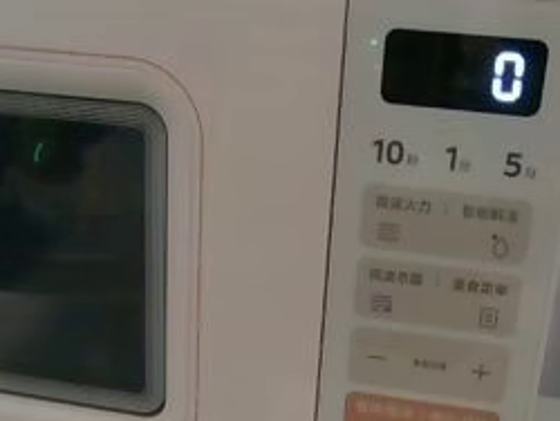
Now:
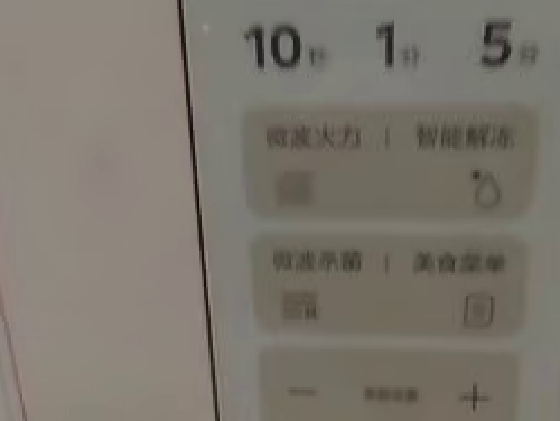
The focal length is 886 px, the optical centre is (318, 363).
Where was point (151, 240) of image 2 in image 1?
[298, 253]
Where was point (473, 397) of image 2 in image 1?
[480, 372]
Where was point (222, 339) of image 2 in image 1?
[331, 319]
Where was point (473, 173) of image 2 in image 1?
[493, 235]
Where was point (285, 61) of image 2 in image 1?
[393, 160]
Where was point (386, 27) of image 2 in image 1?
[452, 149]
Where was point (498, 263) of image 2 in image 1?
[503, 289]
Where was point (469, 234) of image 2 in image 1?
[487, 270]
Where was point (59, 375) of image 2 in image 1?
[224, 331]
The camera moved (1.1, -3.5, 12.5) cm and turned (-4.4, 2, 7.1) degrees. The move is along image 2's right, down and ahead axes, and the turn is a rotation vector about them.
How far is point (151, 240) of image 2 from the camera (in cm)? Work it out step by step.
Same point in image 1: (298, 253)
Lens distortion: small
Without the rotation = (298, 253) rotated by (4.4, -2, -7.1) degrees = (249, 188)
Disparity in x = 249 - 151 = 98 px
Pixels from centre = 249 - 318 = -69 px
Depth = (focal length * move right - pixels from centre * move ahead) / disparity = (886 * 1.1 - (-69) * 12.5) / 98 = (974.6 - (-862.5)) / 98 = 1837.1 / 98 = 18.7 cm
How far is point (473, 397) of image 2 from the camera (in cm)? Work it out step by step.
Same point in image 1: (480, 372)
Lens distortion: small
Without the rotation = (480, 372) rotated by (4.4, -2, -7.1) degrees = (444, 286)
Disparity in y = 286 - 397 = -111 px
Pixels from centre = 286 - 363 = -77 px
Depth = (focal length * move down - pixels from centre * move ahead) / disparity = (886 * (-3.5) - (-77) * 12.5) / (-111) = (-3101 - (-962.5)) / (-111) = -2138.5 / (-111) = 19.3 cm
